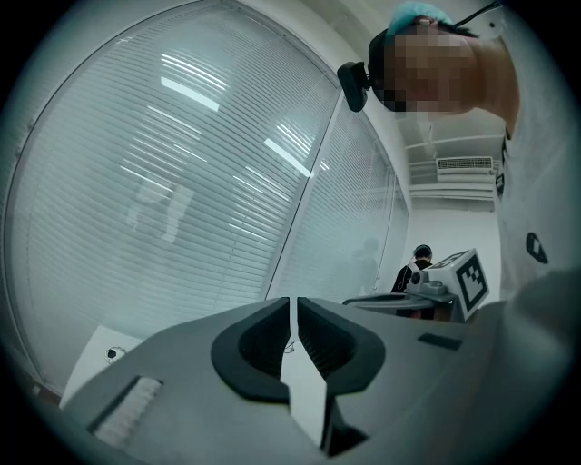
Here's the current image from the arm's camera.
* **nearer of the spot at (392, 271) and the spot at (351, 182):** The spot at (351, 182)
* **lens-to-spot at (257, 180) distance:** 44 cm
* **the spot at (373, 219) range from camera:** 95 cm
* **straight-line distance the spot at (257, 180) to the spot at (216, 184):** 13 cm
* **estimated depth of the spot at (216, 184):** 36 cm
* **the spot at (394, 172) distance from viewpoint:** 126 cm
